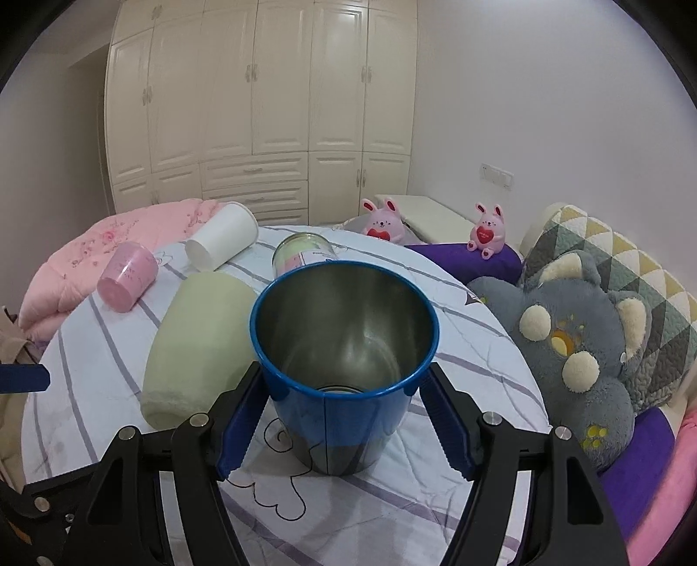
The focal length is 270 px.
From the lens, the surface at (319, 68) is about 130 cm away.
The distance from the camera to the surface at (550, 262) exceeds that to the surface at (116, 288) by 41 cm.
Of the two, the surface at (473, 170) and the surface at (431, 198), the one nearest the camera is the surface at (473, 170).
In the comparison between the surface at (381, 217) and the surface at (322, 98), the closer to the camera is the surface at (381, 217).
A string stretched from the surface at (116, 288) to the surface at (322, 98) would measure 182 cm.
